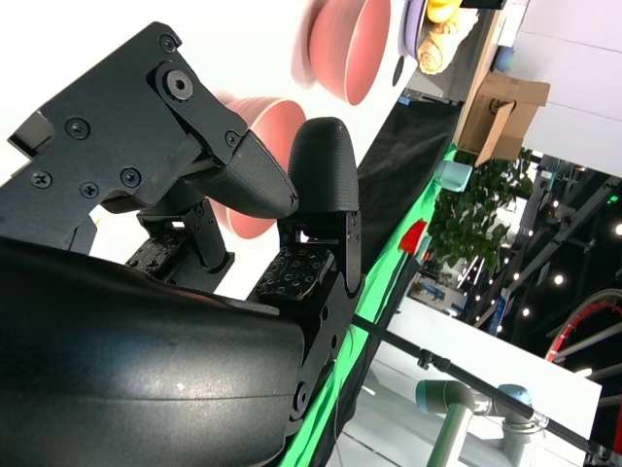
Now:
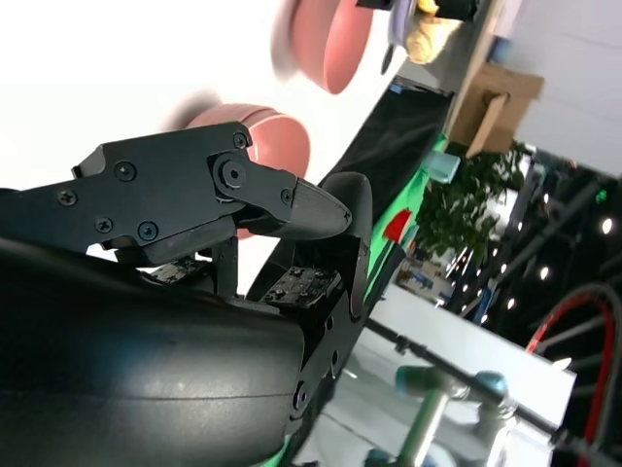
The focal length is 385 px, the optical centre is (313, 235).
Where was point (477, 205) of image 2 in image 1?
[487, 214]
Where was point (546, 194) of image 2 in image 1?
[556, 200]
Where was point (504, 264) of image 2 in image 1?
[517, 272]
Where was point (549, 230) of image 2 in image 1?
[561, 236]
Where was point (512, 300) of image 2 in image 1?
[527, 309]
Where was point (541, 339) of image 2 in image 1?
[560, 348]
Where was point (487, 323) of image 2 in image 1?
[502, 334]
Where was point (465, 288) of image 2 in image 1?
[477, 298]
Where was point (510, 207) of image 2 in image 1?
[520, 215]
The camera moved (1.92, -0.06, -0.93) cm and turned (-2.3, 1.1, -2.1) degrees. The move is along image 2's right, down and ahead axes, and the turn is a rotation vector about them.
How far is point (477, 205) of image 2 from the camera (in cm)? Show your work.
Match in image 1: (487, 214)
Lens distortion: small
Without the rotation = (487, 214) rotated by (2.3, -1.1, 2.1) degrees = (480, 205)
Disparity in x = 480 − 477 = 3 px, too small to triangulate
Depth ≈ 372.3 cm
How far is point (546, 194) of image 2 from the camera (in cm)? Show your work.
Match in image 1: (556, 200)
Lens distortion: small
Without the rotation = (556, 200) rotated by (2.3, -1.1, 2.1) degrees = (548, 194)
Disparity in x = 548 − 546 = 2 px, too small to triangulate
Depth ≈ 429.0 cm
